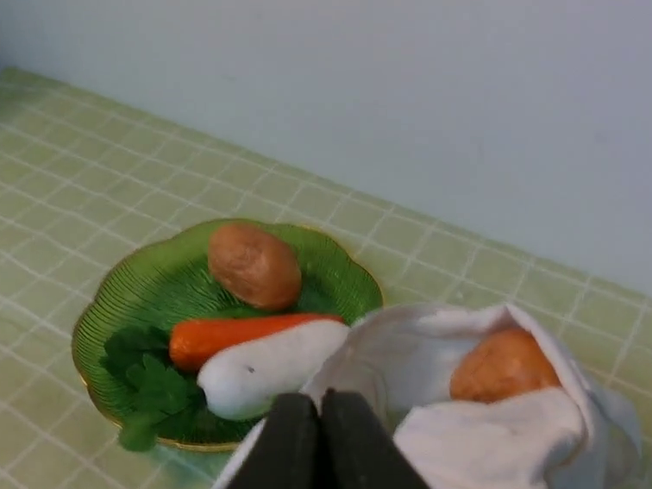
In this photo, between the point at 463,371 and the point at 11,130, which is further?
the point at 11,130

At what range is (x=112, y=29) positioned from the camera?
0.84m

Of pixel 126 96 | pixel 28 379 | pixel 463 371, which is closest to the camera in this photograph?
pixel 463 371

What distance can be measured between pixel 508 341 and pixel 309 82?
354 millimetres

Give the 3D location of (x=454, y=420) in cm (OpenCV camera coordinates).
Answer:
(6.4, 8.8, 39.3)

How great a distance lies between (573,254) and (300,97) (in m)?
0.29

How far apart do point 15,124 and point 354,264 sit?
52.4 centimetres

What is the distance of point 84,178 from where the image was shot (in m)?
0.86

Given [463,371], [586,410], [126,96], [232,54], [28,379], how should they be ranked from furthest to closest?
[126,96] → [232,54] → [28,379] → [463,371] → [586,410]

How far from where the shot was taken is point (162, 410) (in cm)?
56.2

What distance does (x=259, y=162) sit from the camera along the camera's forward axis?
86.4 cm

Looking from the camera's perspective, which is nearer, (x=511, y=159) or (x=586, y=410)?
(x=586, y=410)

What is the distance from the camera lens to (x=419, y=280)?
705 mm

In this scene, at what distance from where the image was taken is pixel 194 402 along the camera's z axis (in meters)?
0.58

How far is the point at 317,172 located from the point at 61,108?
1.263 feet

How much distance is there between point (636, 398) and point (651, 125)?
0.20m

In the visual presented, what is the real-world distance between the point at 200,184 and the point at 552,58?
1.331 ft

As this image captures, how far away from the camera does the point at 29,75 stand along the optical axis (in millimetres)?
1057

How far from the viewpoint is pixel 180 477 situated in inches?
22.28

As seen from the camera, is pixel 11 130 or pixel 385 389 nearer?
pixel 385 389

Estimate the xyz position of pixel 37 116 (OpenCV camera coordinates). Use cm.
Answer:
(-36.2, -16.0, 97.0)

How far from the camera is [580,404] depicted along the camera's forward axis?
395 mm

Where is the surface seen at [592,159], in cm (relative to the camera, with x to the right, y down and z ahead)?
(20.5, -6.5, 61.5)
